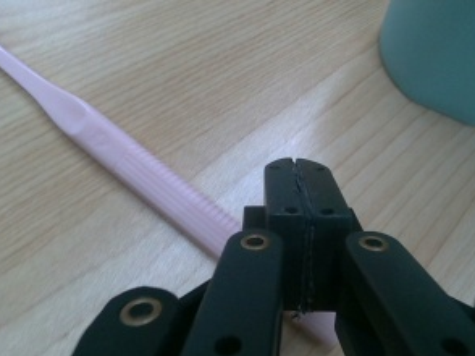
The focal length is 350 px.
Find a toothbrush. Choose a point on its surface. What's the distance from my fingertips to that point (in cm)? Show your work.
Where the fingertips would meet: pixel (303, 214), depth ≈ 11.2 cm
Toothbrush: pixel (204, 222), depth ≈ 10.9 cm
Forward = object depth - fingertip depth = 10.9 - 11.2 = -0.3 cm
Right of the fingertips ≈ -3.1 cm
Down from the fingertips ≈ 0.2 cm
Distance = sqrt(forward^2 + right^2 + down^2) = sqrt((-0.3)^2 + (-3.1)^2 + 0.2^2) = 3.1 cm
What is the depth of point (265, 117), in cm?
13.1
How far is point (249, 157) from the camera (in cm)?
12.3
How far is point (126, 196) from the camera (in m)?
0.112
